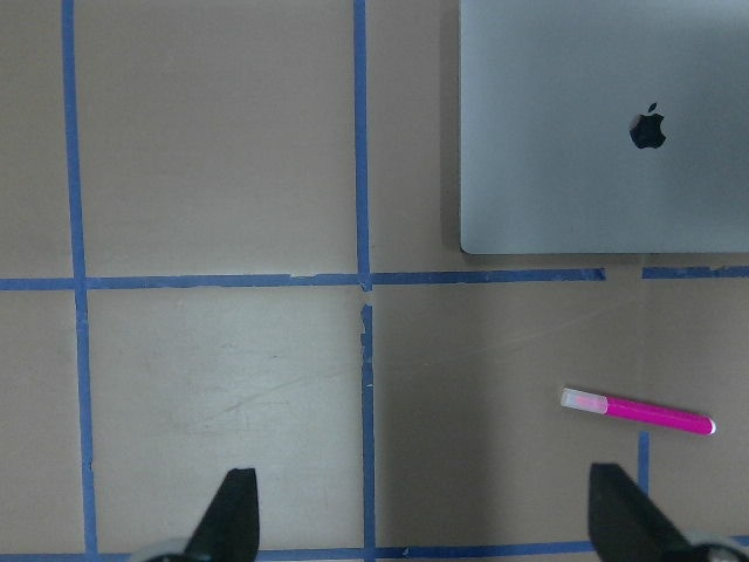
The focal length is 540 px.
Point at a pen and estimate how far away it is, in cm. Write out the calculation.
Pixel: (638, 412)
Endpoints: (561, 396), (717, 427)
Size in pixels = √((717 - 561)² + (427 - 396)²) = 159 px
Physical size ≈ 13.8 cm
Distance from the camera = focal length × physical size / size in pixels = 540 × 13.8 / 159 = 46.9 cm
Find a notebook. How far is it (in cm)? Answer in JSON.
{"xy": [609, 117], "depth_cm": 45.1}
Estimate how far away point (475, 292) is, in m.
0.463
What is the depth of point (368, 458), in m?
0.468
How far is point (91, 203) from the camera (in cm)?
45.3
